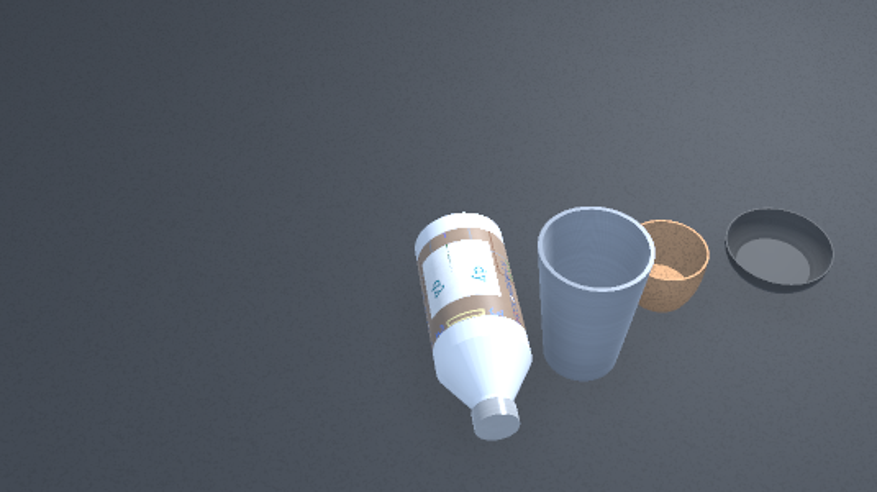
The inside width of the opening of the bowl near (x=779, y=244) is 78 mm.
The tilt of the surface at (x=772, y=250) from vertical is 90 deg.
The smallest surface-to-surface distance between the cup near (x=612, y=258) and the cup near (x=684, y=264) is 26 mm.
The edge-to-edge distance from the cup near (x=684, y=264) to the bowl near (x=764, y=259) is 22 mm.
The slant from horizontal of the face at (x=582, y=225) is 84 deg.
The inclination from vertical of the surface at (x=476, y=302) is 87 deg.
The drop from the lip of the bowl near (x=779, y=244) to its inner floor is 22 mm.
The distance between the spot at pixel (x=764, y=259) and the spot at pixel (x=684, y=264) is 65 mm.
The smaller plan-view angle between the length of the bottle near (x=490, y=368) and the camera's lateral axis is 82 deg.
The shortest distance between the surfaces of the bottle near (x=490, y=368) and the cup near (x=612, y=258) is 13 mm.
